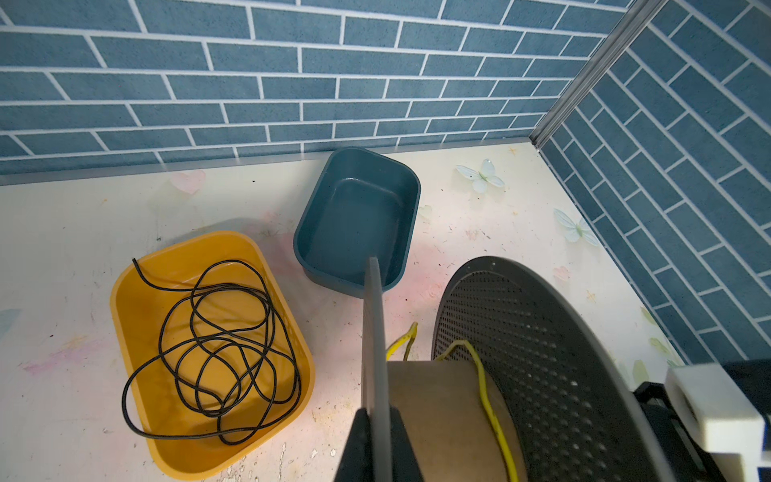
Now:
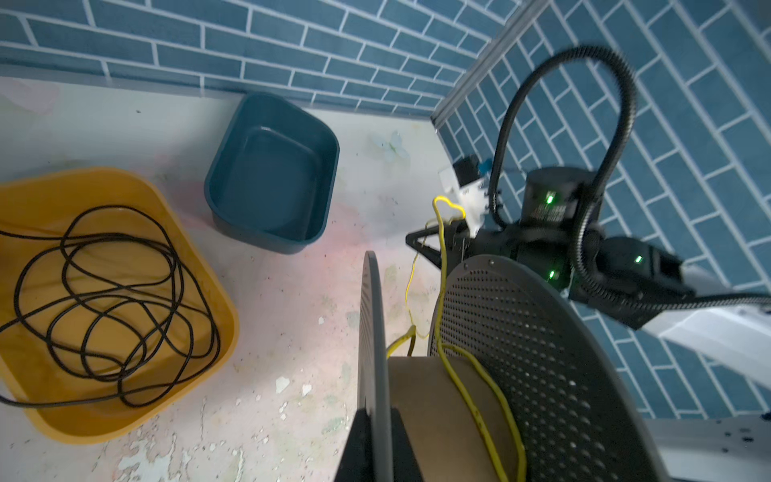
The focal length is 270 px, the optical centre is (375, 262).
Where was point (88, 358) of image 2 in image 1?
[199, 393]
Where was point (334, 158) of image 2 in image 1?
[415, 197]
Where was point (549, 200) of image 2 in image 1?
moved
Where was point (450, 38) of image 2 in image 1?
[549, 49]
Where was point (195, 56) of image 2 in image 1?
[296, 128]
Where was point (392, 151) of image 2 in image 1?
[483, 181]
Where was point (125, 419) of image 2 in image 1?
[219, 455]
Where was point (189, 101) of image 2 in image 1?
[291, 166]
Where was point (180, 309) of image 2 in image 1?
[269, 353]
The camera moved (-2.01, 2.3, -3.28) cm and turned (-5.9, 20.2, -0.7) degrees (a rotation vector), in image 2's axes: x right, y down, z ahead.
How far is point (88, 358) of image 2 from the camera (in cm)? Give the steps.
Same point in image 1: (199, 393)
Lens distortion: small, but non-square pixels can throw off triangulation
Depth by eye ≈ 28.4 cm
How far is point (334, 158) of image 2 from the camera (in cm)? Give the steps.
Same point in image 1: (415, 197)
Lens distortion: small
With the camera's turn undone = (415, 197) rotated by (5.9, -20.2, 0.7) degrees = (319, 166)
Parallax in x = 319 - 334 = -15 px
Pixels from centre = 319 - 375 = -56 px
Depth = (focal length · move right - pixels from centre · move ahead) / parallax = (270 · (-2.01) - (-56) · (-3.28)) / (-15) = (-542.7 - 183.68) / (-15) = -726.38 / (-15) = 48.4 cm
